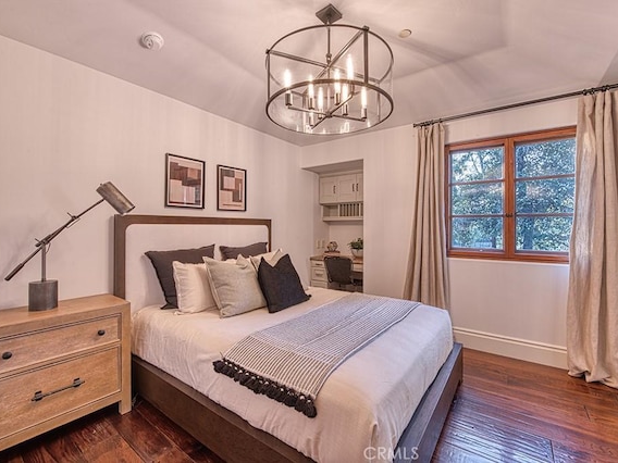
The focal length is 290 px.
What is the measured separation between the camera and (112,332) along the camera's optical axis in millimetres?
2012

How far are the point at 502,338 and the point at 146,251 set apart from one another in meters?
3.49

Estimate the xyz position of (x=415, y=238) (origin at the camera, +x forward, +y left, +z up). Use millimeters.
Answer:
(3289, -1207, -80)

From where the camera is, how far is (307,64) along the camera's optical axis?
1903mm

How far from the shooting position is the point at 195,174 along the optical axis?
3014 mm

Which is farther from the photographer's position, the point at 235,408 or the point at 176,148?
the point at 176,148

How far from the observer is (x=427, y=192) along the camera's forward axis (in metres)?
3.19

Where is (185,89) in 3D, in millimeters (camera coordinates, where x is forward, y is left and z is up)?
(2752, 1149, 1326)

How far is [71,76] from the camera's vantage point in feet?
7.35

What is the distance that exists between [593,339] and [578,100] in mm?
2054

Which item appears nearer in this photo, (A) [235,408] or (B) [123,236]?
(A) [235,408]

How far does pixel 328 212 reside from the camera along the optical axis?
4908 mm

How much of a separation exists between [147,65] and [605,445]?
4.08m

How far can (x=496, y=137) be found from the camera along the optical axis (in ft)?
9.77

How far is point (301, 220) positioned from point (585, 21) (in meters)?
3.38

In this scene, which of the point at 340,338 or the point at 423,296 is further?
the point at 423,296

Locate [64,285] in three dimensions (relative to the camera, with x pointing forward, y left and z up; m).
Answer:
(2.20, 1.80, -0.40)

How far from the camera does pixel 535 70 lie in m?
2.36

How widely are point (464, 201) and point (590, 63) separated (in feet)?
4.83

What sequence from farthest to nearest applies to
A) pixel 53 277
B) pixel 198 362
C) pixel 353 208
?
1. pixel 353 208
2. pixel 53 277
3. pixel 198 362

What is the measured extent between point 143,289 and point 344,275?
225 centimetres

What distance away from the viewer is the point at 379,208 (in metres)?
3.72

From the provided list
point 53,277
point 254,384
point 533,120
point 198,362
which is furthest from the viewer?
point 533,120
